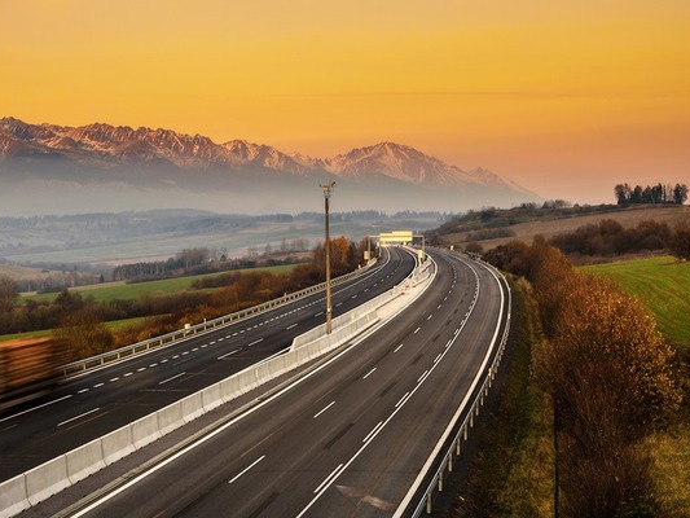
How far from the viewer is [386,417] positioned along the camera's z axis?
41948 millimetres

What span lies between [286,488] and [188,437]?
874 centimetres

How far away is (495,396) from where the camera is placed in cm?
4974

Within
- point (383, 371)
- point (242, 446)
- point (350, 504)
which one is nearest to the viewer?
point (350, 504)

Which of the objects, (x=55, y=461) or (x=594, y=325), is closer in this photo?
(x=55, y=461)

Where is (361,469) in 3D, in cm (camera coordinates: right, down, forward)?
(64, 826, 3270)

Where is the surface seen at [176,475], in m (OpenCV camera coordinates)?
(-6.44, 8.30, 31.33)

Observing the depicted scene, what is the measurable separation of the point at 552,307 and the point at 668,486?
1427 inches

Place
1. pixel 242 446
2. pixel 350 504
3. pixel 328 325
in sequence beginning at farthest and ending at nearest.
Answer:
pixel 328 325, pixel 242 446, pixel 350 504

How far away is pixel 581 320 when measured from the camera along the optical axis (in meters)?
52.5

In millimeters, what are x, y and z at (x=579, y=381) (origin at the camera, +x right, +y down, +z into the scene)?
(12328, 6471, 44862)

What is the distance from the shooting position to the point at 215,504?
28.0 metres

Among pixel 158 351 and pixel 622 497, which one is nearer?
pixel 622 497

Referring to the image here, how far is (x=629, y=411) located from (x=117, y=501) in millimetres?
29408

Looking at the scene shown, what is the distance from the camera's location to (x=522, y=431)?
1775 inches

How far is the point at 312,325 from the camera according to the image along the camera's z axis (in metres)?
78.5

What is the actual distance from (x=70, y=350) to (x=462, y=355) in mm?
28745

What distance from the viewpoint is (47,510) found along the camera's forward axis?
2696 centimetres

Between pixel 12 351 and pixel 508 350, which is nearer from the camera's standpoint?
pixel 12 351

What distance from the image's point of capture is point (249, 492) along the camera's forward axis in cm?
2944

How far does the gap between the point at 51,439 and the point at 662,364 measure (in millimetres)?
34593

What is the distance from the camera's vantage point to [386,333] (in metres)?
74.3

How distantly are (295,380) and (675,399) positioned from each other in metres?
23.0
